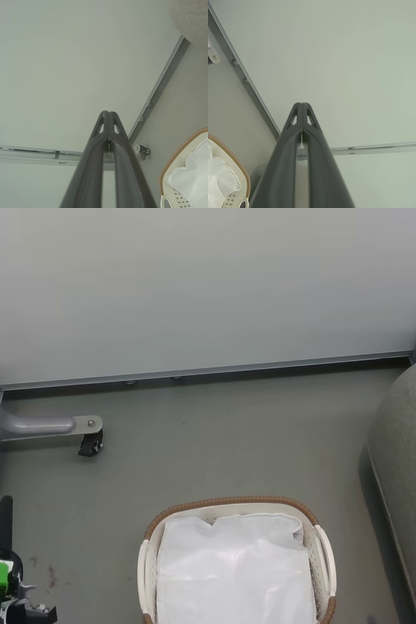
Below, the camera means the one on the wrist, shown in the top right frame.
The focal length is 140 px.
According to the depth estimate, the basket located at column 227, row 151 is 0.407 meters from the camera.
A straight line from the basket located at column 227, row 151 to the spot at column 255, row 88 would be 0.381 meters long.
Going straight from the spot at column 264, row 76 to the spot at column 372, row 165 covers 0.914 meters.
